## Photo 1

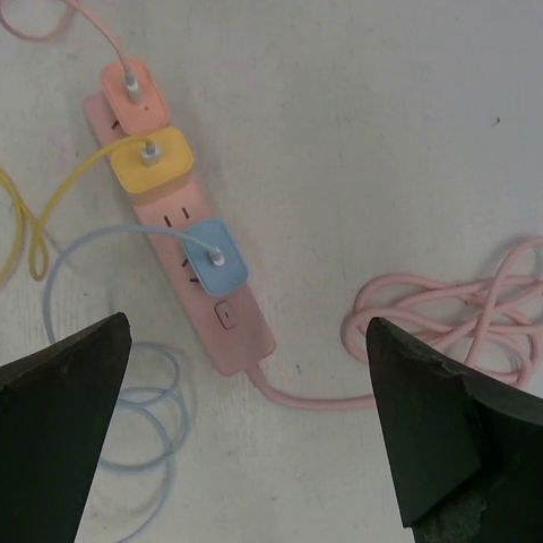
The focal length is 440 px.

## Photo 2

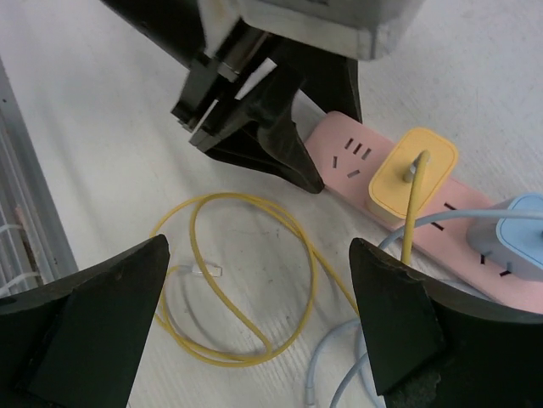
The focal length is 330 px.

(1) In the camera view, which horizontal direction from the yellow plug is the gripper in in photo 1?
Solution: right
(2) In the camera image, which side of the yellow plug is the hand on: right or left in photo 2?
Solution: left
